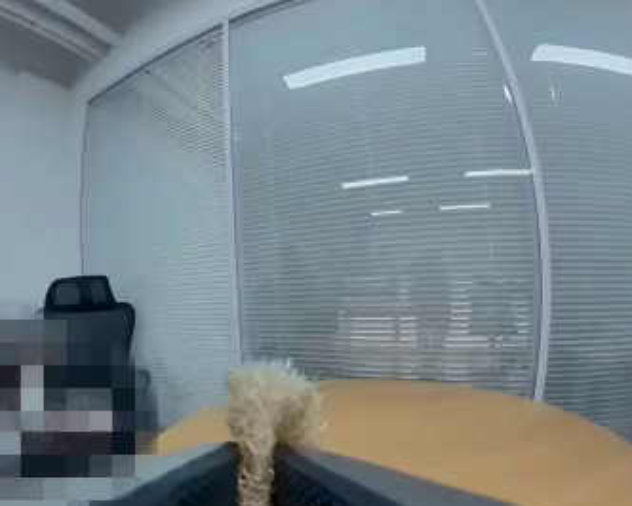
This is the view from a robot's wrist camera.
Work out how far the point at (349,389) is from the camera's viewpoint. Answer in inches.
Approximately 33.4 in
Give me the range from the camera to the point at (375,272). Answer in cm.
Approximately 102.3 cm
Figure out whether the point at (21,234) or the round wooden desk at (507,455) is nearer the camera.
The round wooden desk at (507,455)
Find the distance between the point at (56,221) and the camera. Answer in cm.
Approximately 142.6 cm
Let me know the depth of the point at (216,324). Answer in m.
Approximately 1.181 m
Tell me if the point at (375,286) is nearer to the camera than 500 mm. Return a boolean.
False
